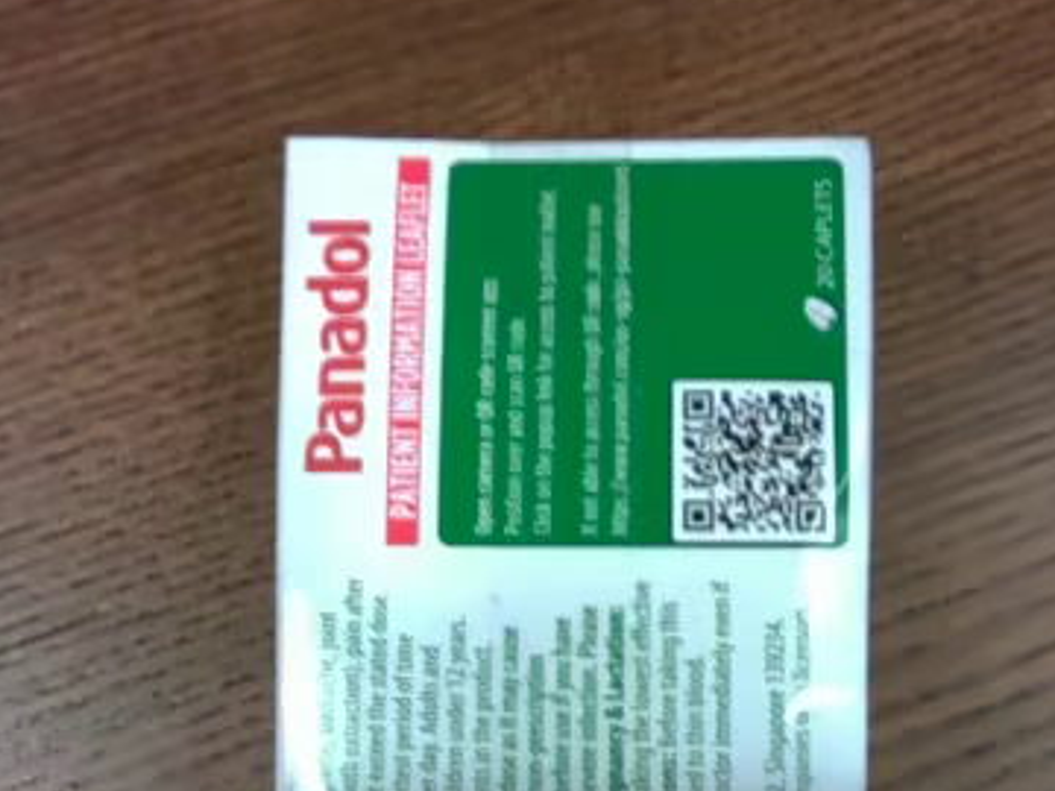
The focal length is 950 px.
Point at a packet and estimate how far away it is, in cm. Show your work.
Position in the image: (578, 332)
Edge pixels: (280, 583), (866, 588)
Size in the image = sqrt((866 - 280)**2 + (588 - 583)**2) = 586 px
Real size ~ 4.7 cm
Distance from the camera = focal length * real size / size in the image = 950 * 4.7 / 586 = 7.6 cm
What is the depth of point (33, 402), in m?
0.106
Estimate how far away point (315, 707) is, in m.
0.076
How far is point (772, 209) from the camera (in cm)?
8.0
